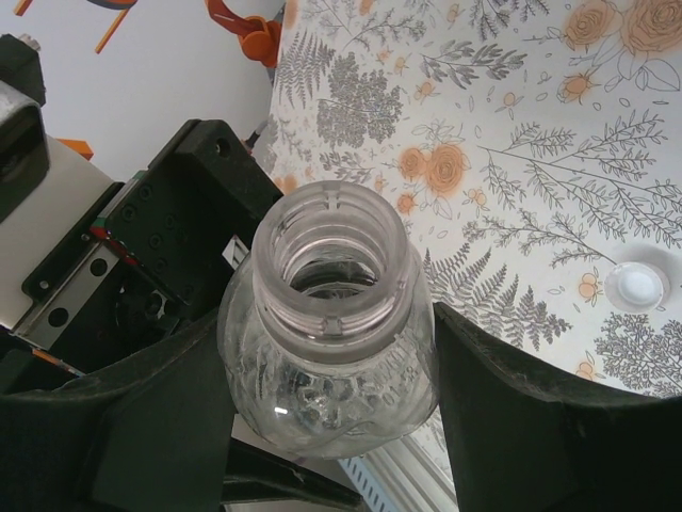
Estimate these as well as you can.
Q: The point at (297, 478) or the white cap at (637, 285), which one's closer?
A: It's the point at (297, 478).
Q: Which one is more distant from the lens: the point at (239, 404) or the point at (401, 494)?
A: Looks like the point at (401, 494).
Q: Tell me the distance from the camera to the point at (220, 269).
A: Roughly 7 in from the viewpoint.
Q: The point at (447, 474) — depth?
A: That's 15 in.
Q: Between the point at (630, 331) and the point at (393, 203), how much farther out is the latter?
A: By about 7 in.
